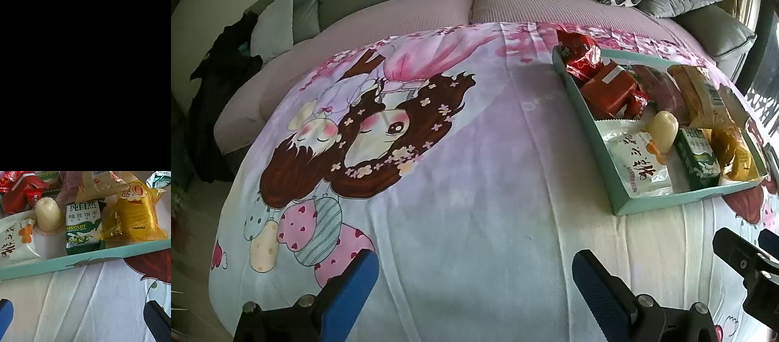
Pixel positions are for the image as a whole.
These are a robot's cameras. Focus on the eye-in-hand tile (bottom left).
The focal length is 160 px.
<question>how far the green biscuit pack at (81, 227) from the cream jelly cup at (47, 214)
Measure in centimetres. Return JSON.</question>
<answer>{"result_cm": 5}</answer>
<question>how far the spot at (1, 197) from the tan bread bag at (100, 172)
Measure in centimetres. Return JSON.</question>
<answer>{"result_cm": 18}</answer>
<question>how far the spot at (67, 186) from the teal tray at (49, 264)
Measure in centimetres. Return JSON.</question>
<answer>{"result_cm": 11}</answer>
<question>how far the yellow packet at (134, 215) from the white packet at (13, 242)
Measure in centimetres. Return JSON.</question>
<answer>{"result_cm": 14}</answer>
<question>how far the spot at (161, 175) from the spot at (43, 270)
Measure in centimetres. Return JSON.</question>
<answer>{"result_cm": 17}</answer>
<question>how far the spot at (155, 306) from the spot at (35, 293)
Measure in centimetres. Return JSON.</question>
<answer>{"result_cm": 12}</answer>
